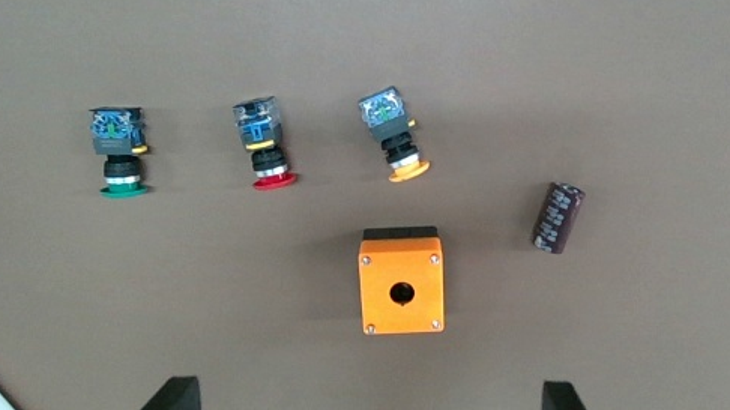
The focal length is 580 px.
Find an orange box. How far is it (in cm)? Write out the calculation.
Location: (400, 257)
Endpoints: (399, 227), (403, 332)
Size in pixels = sqrt((403 - 399)^2 + (332 - 227)^2) = 105 px
Physical size ≈ 9.6 cm
Depth = focal length * physical size / size in pixels = 580 * 9.6 / 105 = 53.0 cm
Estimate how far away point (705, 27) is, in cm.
51.3
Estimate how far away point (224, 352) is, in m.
0.591
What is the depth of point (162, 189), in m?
0.542
